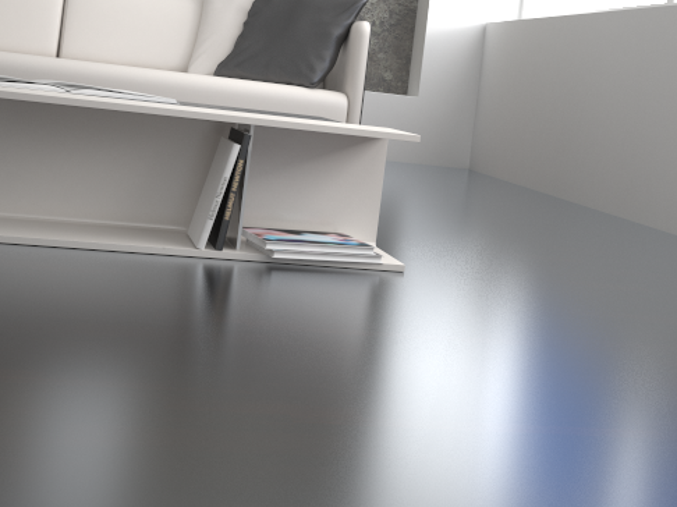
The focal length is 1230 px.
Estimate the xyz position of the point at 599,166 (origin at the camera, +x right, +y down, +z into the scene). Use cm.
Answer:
(113, -37, 524)

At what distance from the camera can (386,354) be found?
6.40 feet

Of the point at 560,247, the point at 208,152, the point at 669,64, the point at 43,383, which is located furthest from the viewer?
the point at 669,64

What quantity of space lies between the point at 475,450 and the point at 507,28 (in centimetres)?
544

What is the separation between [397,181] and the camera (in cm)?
557

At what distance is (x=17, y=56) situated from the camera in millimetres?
4353

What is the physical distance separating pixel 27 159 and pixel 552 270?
1.31 m

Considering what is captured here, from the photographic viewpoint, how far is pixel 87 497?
121 cm

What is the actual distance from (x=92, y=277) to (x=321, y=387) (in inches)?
31.1

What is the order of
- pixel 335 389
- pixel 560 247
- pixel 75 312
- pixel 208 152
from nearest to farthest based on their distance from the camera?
pixel 335 389, pixel 75 312, pixel 208 152, pixel 560 247

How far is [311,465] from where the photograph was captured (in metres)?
1.37

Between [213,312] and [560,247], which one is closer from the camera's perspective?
[213,312]

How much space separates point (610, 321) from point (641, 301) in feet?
1.09

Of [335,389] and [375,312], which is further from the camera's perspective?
[375,312]

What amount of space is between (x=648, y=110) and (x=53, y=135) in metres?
2.69

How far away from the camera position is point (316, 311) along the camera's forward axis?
7.38ft

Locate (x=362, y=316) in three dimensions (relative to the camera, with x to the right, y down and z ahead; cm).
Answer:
(5, 11, 224)

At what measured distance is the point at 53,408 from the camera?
1.48 metres

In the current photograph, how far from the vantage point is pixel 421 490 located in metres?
1.32

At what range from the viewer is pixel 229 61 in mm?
4840

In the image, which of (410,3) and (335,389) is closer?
(335,389)

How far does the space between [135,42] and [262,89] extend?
729mm

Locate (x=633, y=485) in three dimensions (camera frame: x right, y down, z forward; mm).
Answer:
(333, 260, 1404)
